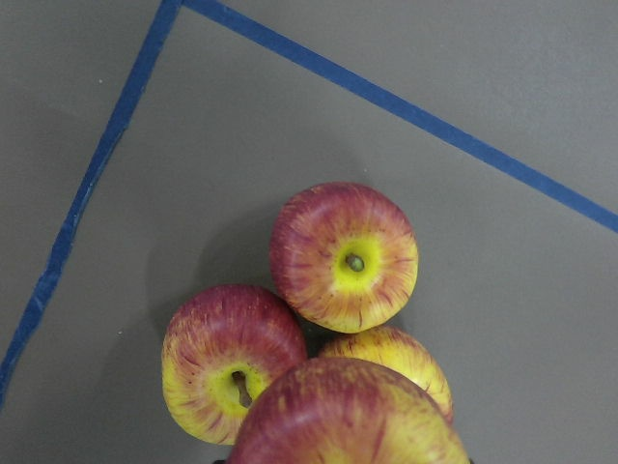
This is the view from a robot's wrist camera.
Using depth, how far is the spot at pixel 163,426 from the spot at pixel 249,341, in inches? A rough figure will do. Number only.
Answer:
4
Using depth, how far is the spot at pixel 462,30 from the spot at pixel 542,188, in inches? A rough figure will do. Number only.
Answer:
4
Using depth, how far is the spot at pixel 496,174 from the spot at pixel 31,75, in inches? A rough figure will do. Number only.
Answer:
10
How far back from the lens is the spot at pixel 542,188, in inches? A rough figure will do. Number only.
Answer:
10
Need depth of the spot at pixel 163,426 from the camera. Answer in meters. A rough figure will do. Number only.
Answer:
0.25
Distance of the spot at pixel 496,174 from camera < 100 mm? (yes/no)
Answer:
No
